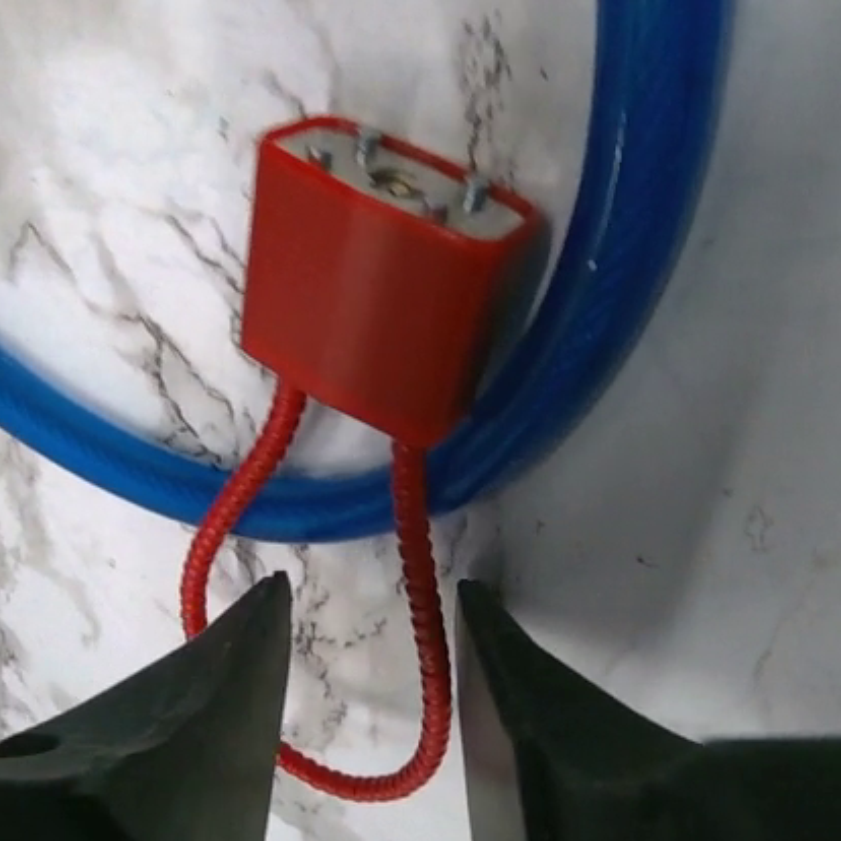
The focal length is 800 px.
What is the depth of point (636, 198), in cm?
8.6
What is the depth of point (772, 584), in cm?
11.8
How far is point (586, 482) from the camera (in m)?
0.123
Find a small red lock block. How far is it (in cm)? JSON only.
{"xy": [386, 252], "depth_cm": 9.1}
